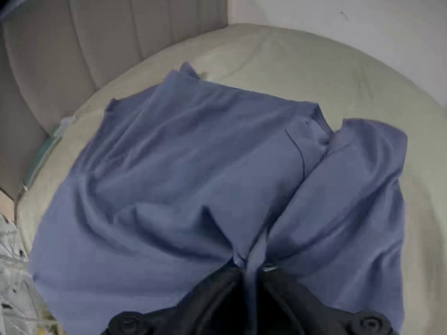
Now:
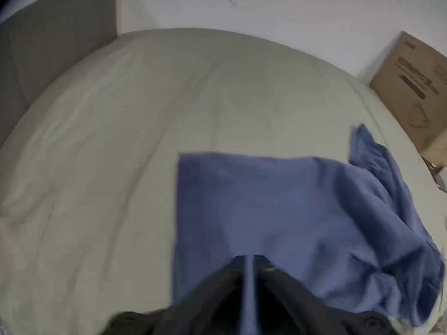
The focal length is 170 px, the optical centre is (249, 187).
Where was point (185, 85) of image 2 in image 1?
[372, 95]
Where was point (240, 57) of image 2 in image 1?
[382, 78]
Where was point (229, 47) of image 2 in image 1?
[366, 65]
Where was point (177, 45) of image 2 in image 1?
[325, 51]
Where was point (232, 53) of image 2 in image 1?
[374, 72]
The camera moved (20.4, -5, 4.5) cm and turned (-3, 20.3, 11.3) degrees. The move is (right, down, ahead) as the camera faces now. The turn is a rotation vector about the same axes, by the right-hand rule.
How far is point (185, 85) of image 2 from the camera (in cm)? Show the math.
Same point in image 1: (372, 95)
Lens distortion: too large to triangulate
Depth ≈ 23.7 cm
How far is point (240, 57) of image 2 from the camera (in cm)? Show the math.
Same point in image 1: (382, 78)
Lens distortion: too large to triangulate
Depth ≈ 36.1 cm
